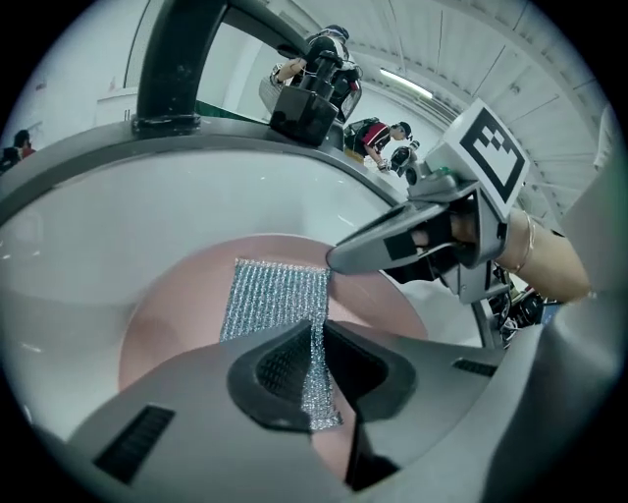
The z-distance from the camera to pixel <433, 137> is 99.1 in.
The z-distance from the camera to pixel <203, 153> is 3.4 in.
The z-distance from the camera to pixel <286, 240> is 5.5 in.
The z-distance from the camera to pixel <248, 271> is 5.3 in.
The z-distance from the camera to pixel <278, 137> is 6.0 in.
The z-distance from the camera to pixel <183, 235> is 3.9 in.
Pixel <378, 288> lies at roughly 5.5 in from the camera.
